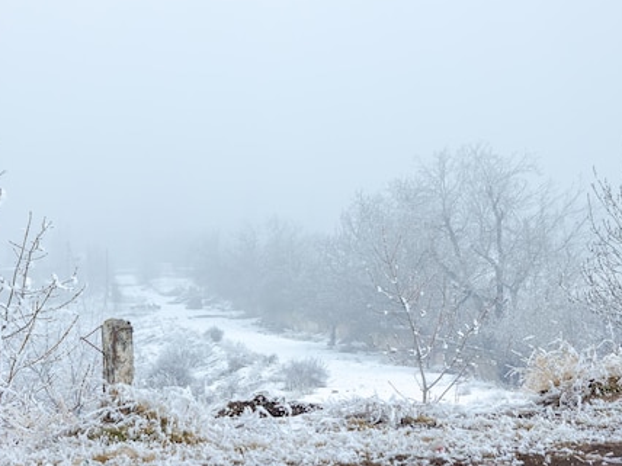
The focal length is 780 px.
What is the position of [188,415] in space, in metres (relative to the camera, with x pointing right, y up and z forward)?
(-1.06, -1.58, 6.64)

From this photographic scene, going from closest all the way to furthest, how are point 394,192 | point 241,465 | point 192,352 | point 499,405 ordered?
point 241,465
point 499,405
point 192,352
point 394,192

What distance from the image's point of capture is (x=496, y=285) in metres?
48.2

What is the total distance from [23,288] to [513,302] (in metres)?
39.7

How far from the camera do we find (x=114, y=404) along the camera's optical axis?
676cm

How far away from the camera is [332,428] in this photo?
23.2ft

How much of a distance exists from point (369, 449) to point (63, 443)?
8.11ft

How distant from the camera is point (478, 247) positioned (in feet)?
164

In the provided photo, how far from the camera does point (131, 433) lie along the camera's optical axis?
6436 millimetres

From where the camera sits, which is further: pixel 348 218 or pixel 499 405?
pixel 348 218

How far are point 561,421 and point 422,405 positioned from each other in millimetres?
1315

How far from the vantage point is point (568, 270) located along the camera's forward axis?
44114 mm

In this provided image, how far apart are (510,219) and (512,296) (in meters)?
6.58

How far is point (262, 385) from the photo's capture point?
3912 cm

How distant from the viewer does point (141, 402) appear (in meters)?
6.79

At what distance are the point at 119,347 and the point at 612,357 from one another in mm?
5645

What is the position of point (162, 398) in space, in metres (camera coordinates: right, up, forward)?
(-1.33, -1.47, 6.83)

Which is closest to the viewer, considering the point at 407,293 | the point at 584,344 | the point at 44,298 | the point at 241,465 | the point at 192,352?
the point at 241,465

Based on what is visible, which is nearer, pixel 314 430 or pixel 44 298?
pixel 314 430

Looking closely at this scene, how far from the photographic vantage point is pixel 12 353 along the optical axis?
31.5 feet

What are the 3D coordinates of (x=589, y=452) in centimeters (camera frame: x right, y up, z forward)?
(214, -169, 597)

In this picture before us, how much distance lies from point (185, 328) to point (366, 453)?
60119 millimetres
